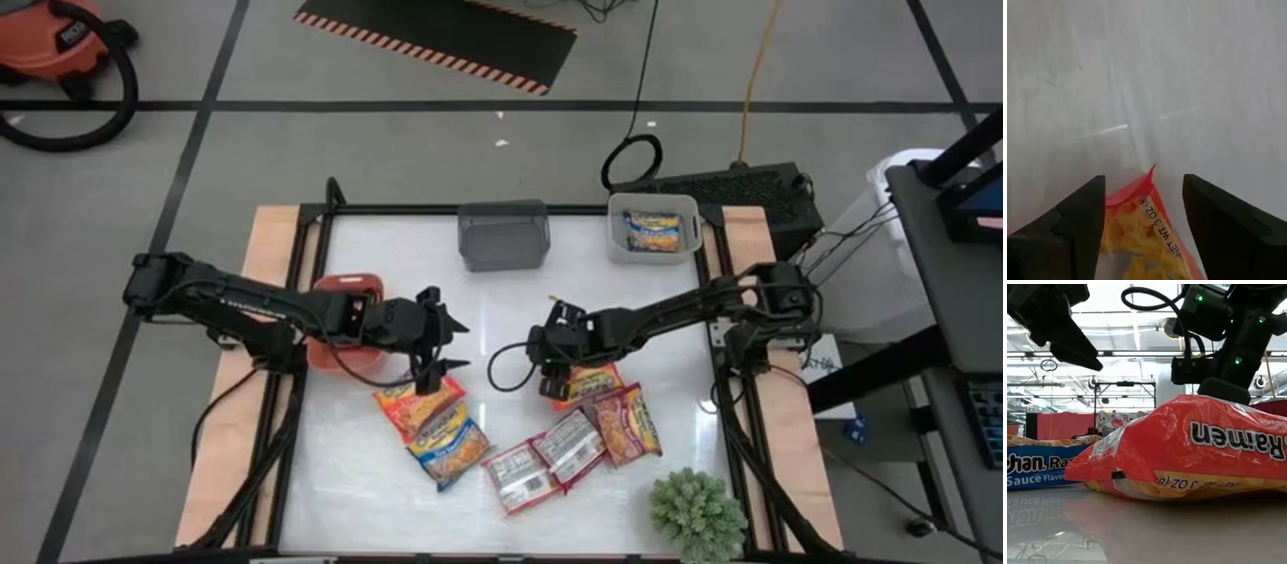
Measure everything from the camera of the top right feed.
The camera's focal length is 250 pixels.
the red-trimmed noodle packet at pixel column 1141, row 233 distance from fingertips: 2 centimeters
